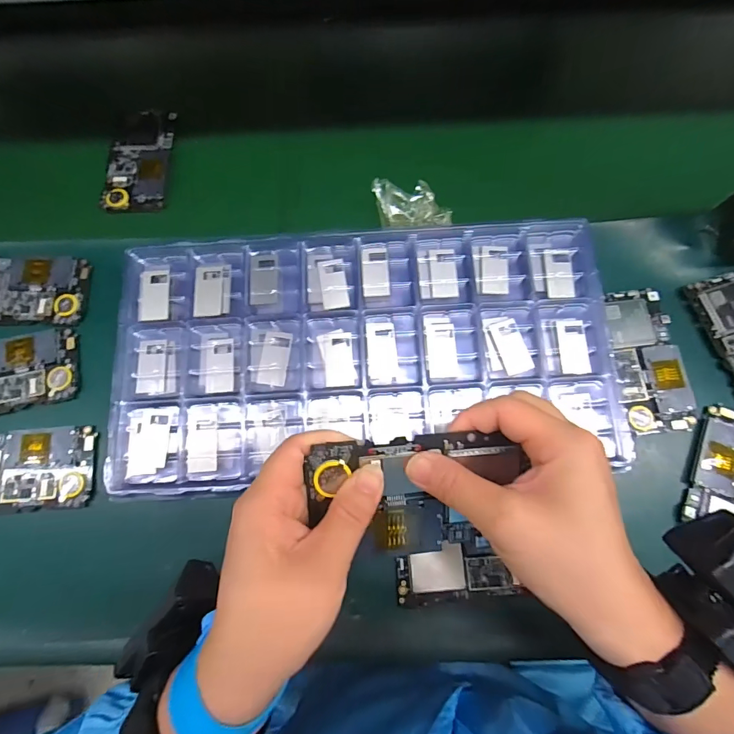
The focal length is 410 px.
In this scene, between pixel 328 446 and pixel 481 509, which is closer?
pixel 481 509

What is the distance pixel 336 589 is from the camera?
184 mm

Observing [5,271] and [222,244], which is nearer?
[222,244]

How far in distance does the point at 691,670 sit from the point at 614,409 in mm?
177

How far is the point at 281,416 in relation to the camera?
1.044 ft

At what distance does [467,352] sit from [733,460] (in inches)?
8.98

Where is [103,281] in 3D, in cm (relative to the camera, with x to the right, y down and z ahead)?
(-24.9, -8.1, 38.9)

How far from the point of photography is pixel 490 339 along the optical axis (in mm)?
332

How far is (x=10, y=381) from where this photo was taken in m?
0.362

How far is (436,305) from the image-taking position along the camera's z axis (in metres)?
0.336

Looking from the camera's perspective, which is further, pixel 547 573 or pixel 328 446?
pixel 328 446

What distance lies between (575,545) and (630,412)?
22.2 cm

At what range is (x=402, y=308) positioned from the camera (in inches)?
13.26

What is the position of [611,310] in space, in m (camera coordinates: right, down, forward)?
(0.216, -0.050, 0.363)

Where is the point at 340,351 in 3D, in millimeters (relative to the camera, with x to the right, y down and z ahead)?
(-21, -13, 330)

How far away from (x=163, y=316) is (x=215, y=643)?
24.8 cm

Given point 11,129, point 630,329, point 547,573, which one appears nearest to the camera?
point 547,573

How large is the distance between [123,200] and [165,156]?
0.063 metres

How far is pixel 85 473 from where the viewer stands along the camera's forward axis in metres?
0.343

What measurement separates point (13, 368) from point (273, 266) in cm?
25.0

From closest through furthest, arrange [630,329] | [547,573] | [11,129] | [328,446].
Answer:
[547,573]
[328,446]
[630,329]
[11,129]

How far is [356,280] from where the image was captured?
13.43 inches

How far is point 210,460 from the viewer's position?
0.313 meters
